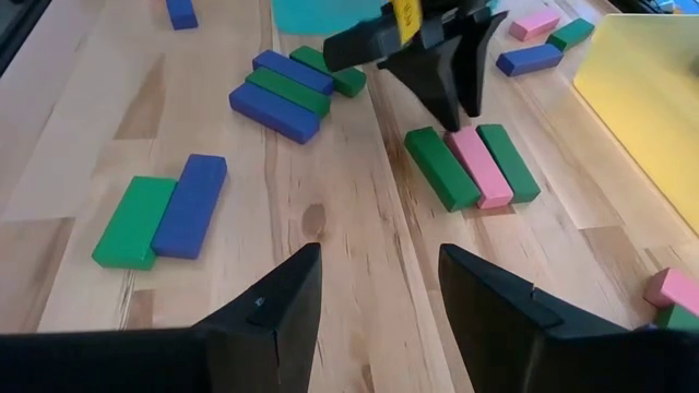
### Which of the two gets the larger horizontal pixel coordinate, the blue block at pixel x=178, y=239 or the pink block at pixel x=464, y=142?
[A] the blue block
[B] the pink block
[B] the pink block

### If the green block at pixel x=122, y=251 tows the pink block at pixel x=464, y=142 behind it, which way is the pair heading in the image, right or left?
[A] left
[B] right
[A] left

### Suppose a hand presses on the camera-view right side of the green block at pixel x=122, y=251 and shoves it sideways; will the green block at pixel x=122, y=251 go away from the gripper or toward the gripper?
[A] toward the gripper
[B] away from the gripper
[B] away from the gripper

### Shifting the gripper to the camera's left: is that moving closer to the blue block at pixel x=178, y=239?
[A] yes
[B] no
[A] yes

